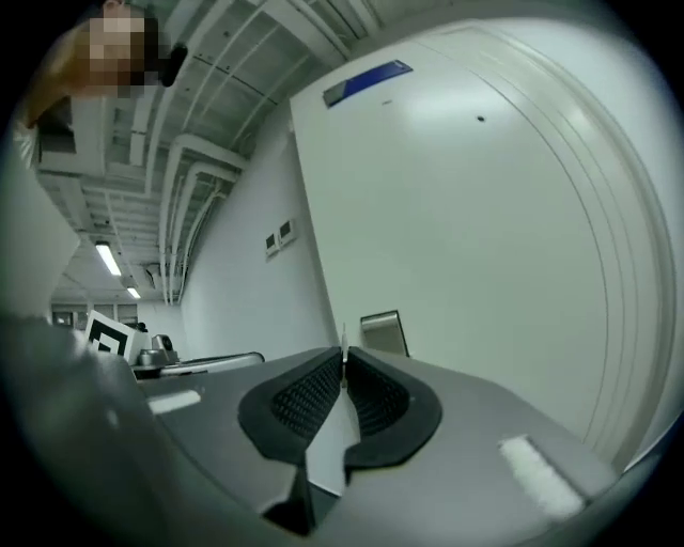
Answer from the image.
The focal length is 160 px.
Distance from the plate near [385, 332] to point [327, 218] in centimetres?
29.5

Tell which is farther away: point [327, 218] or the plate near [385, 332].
point [327, 218]

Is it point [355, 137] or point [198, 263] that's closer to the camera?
point [355, 137]

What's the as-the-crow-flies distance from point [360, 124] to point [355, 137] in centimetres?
4.9

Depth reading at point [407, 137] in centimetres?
29.9

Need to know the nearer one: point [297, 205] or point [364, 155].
point [364, 155]

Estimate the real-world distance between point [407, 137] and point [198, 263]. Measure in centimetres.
218.5

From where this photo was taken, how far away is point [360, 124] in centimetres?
36.0

